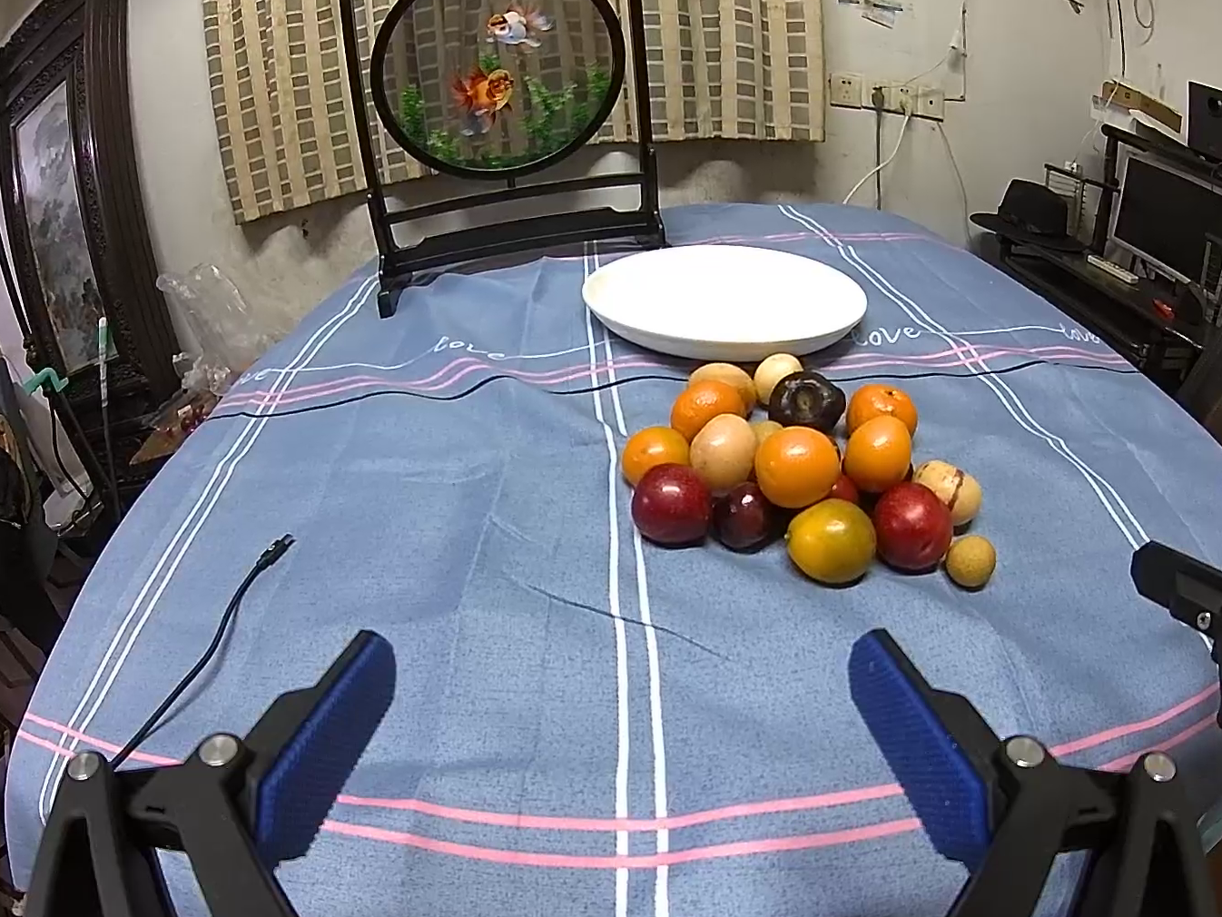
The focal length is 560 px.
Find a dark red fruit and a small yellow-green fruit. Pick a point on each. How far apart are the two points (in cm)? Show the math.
Dark red fruit: pixel (744, 517), depth ≈ 26.1 cm
Small yellow-green fruit: pixel (960, 493), depth ≈ 24.8 cm
Difference in the image plane ≈ 11.6 cm
Depth difference = 26.1 - 24.8 = 1.3 cm
Distance = √(difference in the image plane² + depth difference²) = √(11.6² + 1.3²) = 11.7 cm
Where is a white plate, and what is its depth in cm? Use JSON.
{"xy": [688, 300], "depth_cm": 51.7}
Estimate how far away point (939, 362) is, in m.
0.400
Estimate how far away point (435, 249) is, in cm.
64.4
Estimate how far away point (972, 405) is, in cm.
35.2
